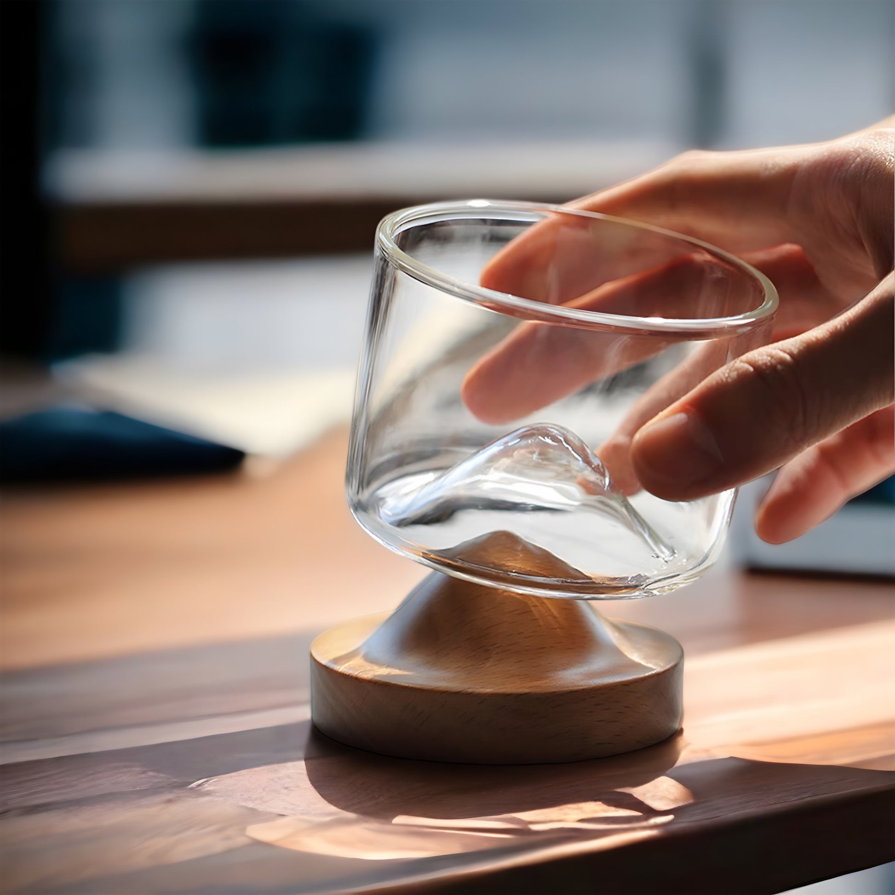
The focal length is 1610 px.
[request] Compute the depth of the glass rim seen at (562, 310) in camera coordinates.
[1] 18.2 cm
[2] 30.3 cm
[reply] [2]
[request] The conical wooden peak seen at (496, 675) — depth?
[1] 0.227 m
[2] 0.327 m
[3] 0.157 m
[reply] [2]
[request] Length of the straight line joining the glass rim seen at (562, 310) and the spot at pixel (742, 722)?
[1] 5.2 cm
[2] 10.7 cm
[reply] [2]
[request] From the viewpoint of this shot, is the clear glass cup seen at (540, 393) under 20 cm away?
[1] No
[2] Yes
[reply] [1]
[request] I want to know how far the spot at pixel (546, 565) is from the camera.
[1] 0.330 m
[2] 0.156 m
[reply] [1]
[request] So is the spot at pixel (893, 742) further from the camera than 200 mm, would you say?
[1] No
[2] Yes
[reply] [2]
